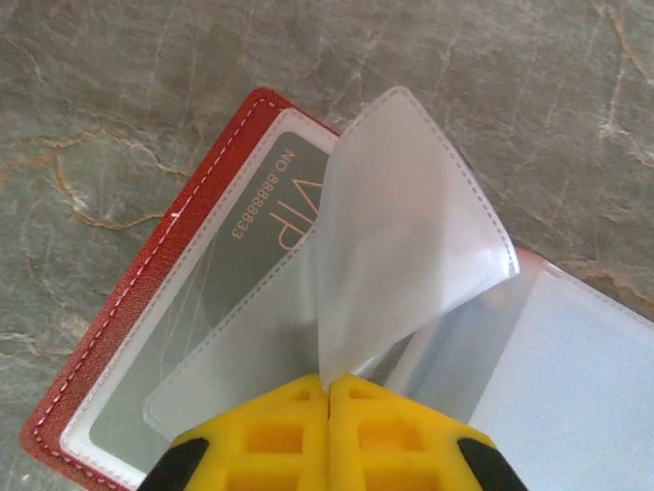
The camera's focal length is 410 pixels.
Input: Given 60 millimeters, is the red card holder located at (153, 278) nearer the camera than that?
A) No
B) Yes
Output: A)
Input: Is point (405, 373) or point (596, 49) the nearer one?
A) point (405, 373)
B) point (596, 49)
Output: A)
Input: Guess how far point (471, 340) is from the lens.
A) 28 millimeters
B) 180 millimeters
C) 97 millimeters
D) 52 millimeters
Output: C)
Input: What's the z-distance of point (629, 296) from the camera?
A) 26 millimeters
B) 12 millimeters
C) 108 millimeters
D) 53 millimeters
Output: C)
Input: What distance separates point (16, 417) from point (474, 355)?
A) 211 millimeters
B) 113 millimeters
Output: B)
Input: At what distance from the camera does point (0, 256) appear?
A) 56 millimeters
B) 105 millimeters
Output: B)
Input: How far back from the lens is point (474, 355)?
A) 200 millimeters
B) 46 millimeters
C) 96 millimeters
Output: C)
